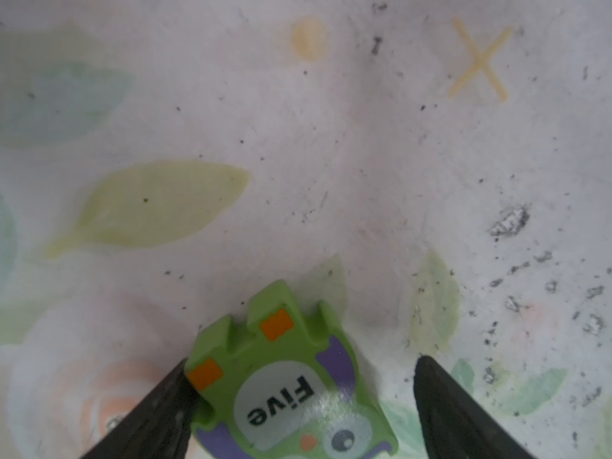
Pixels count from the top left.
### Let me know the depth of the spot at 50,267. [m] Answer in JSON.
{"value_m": 0.088}

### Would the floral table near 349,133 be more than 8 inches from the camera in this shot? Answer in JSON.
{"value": false}

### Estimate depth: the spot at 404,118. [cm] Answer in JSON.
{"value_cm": 9.5}

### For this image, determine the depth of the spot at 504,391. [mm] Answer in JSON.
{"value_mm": 125}

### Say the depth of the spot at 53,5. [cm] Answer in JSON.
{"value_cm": 7.5}

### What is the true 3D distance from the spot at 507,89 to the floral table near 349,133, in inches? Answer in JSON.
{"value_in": 2.5}

